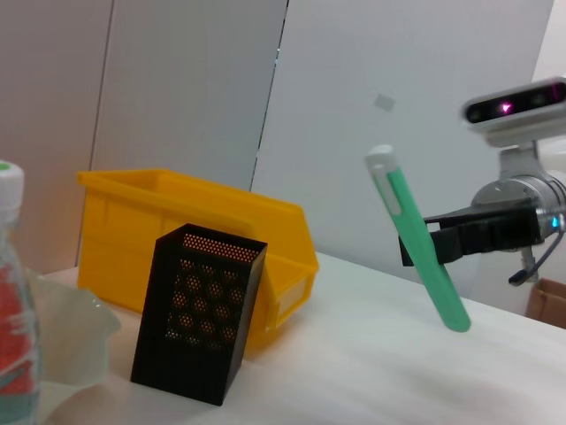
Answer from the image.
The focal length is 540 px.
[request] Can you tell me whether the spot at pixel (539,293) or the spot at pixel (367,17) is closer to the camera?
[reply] the spot at pixel (367,17)
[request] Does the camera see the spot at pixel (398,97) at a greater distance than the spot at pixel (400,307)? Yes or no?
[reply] yes
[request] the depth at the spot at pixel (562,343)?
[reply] 69.4 centimeters
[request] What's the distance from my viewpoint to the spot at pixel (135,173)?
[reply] 58.6 centimeters
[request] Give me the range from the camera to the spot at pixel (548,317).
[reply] 238.8 centimeters
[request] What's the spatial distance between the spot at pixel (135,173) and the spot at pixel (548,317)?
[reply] 230.2 centimeters
